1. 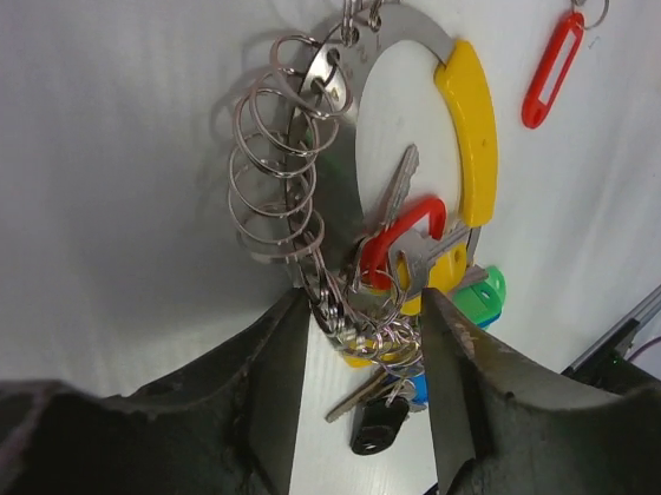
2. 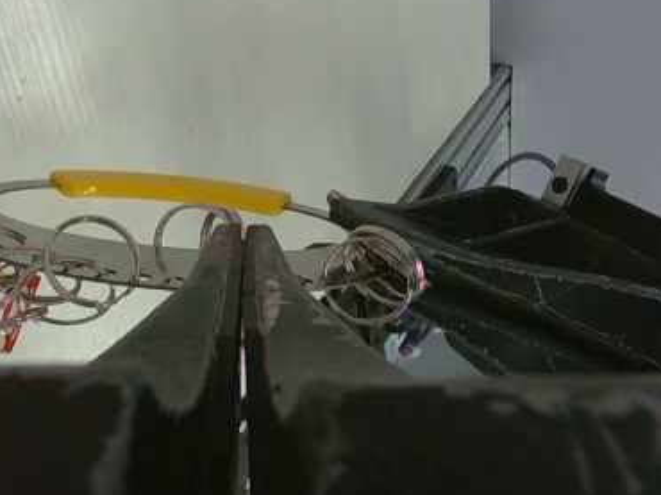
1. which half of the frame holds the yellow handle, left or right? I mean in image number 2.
left
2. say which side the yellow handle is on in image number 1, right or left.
right
